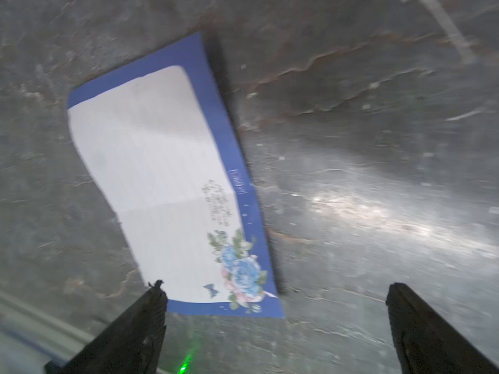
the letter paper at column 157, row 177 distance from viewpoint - 173 millimetres
